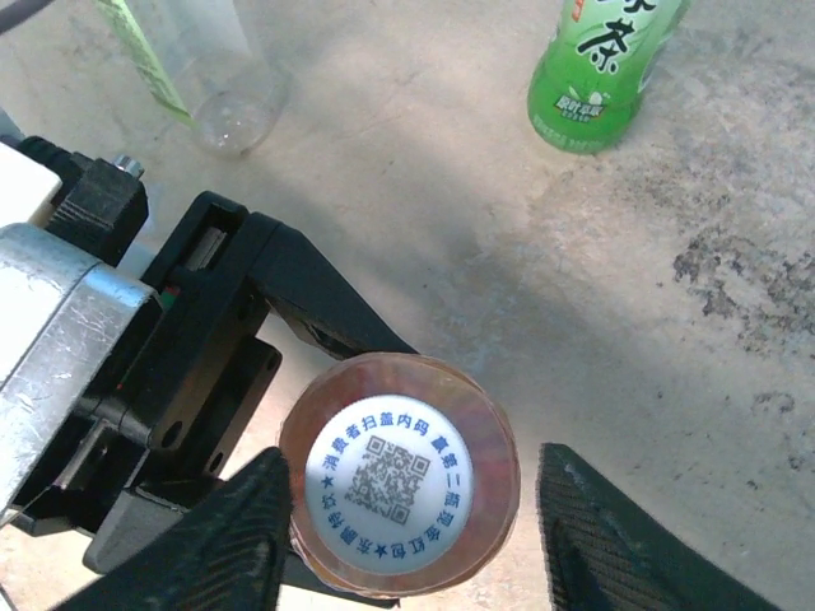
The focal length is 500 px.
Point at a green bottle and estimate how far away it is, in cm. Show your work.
Position in the image: (592, 73)
Opposite edges: (554, 39), (646, 84)
Span in pixels = √((646 - 554)² + (84 - 39)²) = 102 px
Actual span ≈ 5.5 cm
Distance from the camera = focal length × actual span / span in pixels = 500 × 5.5 / 102 = 27.0 cm
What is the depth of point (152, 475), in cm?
13.8
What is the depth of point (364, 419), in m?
0.101
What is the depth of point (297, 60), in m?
0.348
